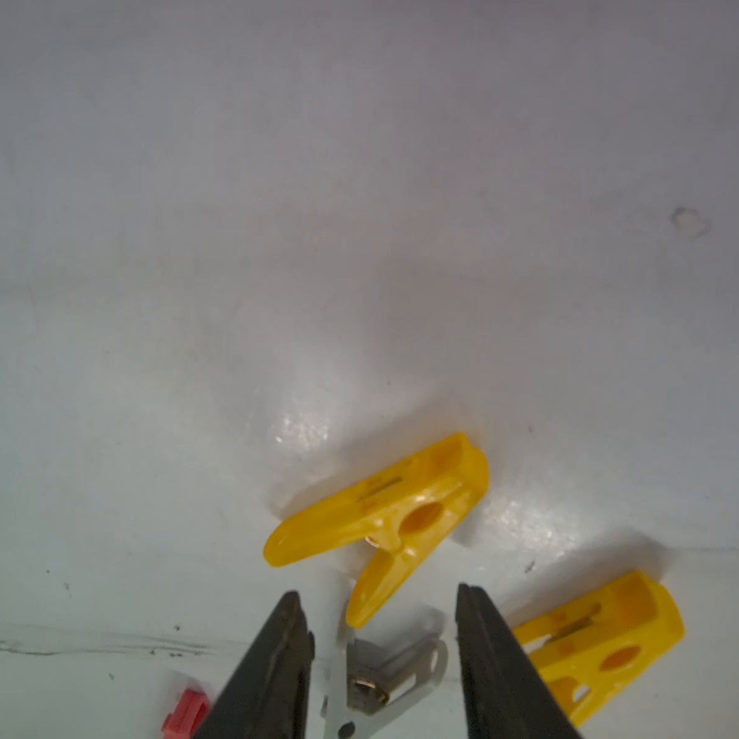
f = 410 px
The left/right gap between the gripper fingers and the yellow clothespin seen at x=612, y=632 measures 5.7 cm right.
